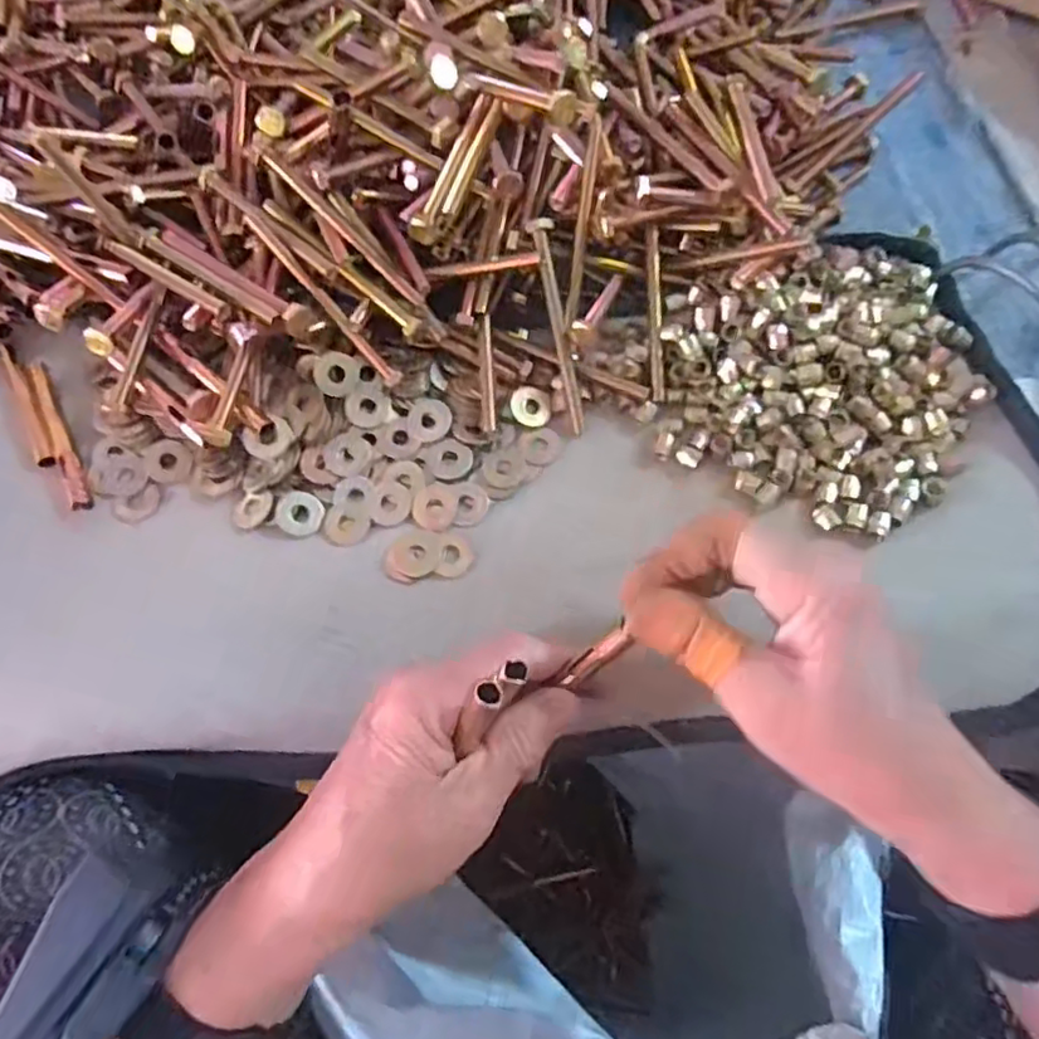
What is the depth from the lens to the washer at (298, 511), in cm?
35.5
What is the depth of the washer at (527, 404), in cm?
37.7
